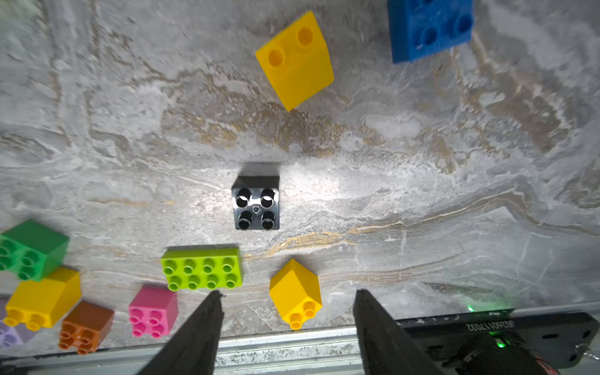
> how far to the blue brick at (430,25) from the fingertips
14.4 cm
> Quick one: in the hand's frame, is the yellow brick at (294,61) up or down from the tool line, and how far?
up: 9.2 cm
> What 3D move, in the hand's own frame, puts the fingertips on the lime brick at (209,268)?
left: 6.9 cm; down: 4.9 cm; forward: 6.3 cm
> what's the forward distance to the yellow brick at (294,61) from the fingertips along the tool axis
5.6 cm
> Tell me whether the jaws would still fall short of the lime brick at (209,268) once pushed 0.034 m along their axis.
yes
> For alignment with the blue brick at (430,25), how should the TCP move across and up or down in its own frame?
right: 7.0 cm; up: 10.7 cm
